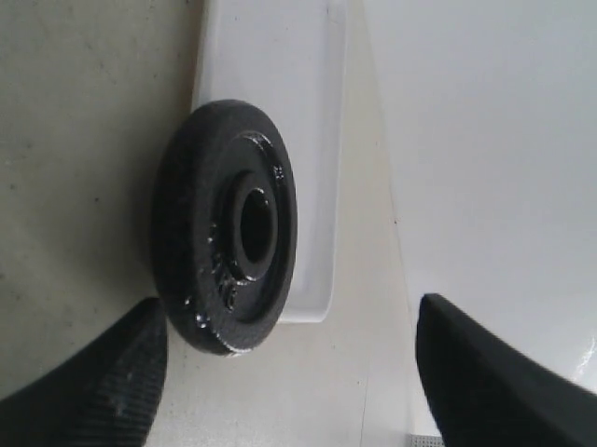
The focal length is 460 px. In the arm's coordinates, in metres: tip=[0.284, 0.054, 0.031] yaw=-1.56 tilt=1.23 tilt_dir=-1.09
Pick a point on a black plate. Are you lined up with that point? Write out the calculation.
Black plate: at (229, 223)
Going straight down, the gripper lands at: (173, 315)
Error right in the image ≈ 0.018 m
Error up in the image ≈ 0.027 m
Image right, in the arm's axes = (cos(yaw), sin(yaw)) = (cos(-1.56), sin(-1.56)) = (0.011, -1.000)
Image up, in the arm's axes = (-sin(yaw), cos(yaw)) = (1.000, 0.011)
Move = error right * image right + error up * image up = 0.018 * (0.011, -1.000) + 0.027 * (1.000, 0.011) = (0.027, -0.018) m
New position = tip + move = (0.284, 0.054) + (0.027, -0.018) = (0.311, 0.036) m
Distance to move = sqrt(0.027^2 + (-0.018)^2) = 0.032 m
Lined up (within 0.02 m)? 0.032 >= 0.02, so no
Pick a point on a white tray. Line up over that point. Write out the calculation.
White tray: at (270, 65)
Going straight down, the gripper lands at: (173, 315)
Error right in the image ≈ 0.102 m
Error up in the image ≈ 0.114 m
Image right, in the arm's axes = (cos(yaw), sin(yaw)) = (cos(-1.56), sin(-1.56)) = (0.011, -1.000)
Image up, in the arm's axes = (-sin(yaw), cos(yaw)) = (1.000, 0.011)
Move = error right * image right + error up * image up = 0.102 * (0.011, -1.000) + 0.114 * (1.000, 0.011) = (0.115, -0.101) m
New position = tip + move = (0.284, 0.054) + (0.115, -0.101) = (0.399, -0.047) m
Distance to move = sqrt(0.115^2 + (-0.101)^2) = 0.153 m
Lined up to begin with (within 0.02 m)? 0.153 >= 0.02, so no
